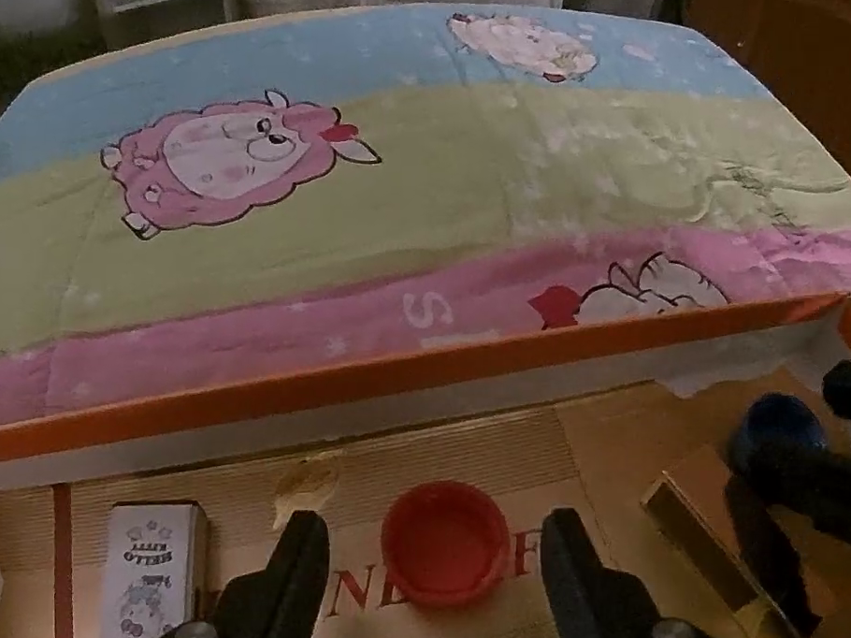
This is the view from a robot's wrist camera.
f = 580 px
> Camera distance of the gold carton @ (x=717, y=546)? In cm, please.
12.8 cm
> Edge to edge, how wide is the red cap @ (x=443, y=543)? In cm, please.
3.1 cm
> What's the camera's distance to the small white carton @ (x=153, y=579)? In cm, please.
12.0 cm
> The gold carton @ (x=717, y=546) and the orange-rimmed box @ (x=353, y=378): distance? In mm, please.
101 mm
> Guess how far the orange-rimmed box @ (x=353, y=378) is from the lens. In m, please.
0.137 m
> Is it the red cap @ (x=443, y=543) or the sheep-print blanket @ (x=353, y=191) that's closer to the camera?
the red cap
